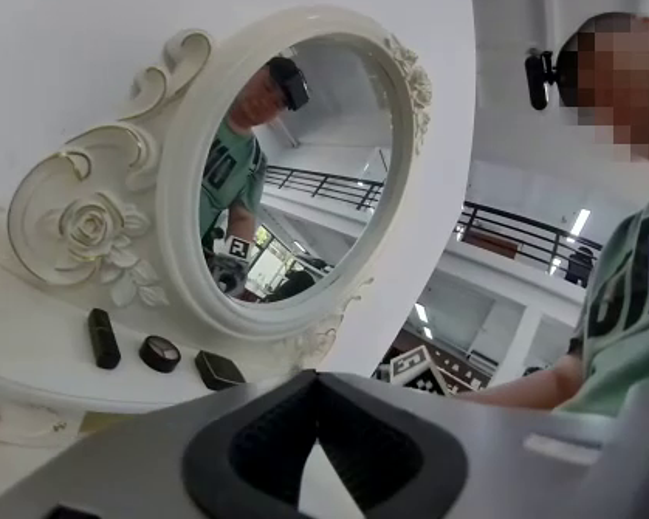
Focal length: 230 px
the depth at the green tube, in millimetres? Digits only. can't see any green tube
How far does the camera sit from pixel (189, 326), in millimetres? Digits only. 306
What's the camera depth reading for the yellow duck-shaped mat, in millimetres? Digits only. no yellow duck-shaped mat in view
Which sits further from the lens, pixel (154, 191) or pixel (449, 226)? pixel (449, 226)
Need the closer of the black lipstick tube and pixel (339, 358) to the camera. black lipstick tube
